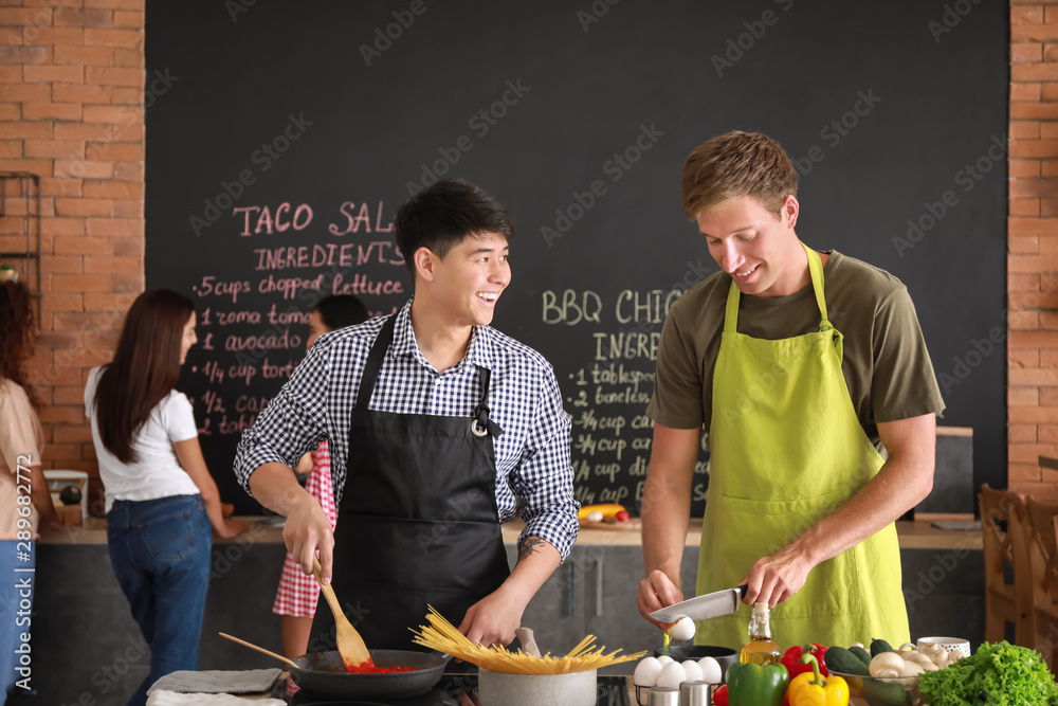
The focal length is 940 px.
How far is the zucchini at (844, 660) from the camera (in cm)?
136.3
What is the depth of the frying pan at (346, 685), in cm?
135.0
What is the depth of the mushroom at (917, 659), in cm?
135.1
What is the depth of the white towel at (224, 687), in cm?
145.6
